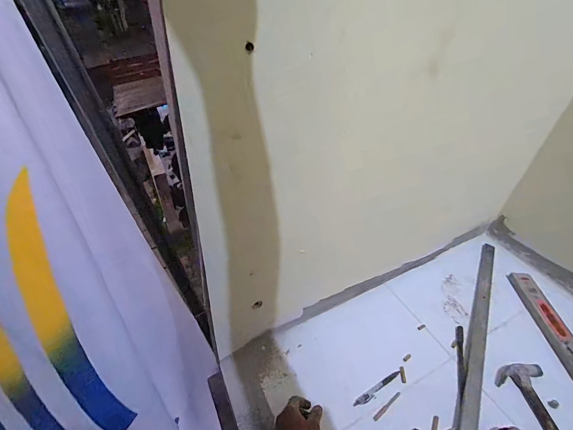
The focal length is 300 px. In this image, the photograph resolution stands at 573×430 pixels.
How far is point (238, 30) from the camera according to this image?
333 mm

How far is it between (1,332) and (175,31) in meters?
0.514

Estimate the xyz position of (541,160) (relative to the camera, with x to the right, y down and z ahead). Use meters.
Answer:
(0.811, -0.172, 0.932)

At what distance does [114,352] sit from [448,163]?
0.959 meters

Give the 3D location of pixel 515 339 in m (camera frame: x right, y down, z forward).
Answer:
(0.630, 0.342, 0.806)

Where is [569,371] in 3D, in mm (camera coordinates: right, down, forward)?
(727, 401, 753)

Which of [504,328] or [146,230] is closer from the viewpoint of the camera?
[146,230]

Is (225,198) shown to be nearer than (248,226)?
Yes

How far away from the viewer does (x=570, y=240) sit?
93.6 cm

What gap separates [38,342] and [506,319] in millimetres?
1100

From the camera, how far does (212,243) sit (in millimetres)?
497

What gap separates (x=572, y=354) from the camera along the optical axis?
2.535 ft

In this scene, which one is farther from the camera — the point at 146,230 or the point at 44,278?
the point at 146,230

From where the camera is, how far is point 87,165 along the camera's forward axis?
1.736 ft

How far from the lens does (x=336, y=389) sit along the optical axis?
697 millimetres

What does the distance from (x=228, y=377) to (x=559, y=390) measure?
79.8 cm

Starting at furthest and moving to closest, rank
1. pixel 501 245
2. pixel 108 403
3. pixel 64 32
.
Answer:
pixel 501 245 → pixel 108 403 → pixel 64 32

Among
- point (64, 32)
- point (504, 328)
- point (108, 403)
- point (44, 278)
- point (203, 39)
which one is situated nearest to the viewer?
point (203, 39)

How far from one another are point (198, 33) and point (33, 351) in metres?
0.565

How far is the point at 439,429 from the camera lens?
63.6cm

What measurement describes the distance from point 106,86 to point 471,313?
3.413ft

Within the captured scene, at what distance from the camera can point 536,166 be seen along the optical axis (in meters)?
0.943

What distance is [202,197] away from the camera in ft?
1.432
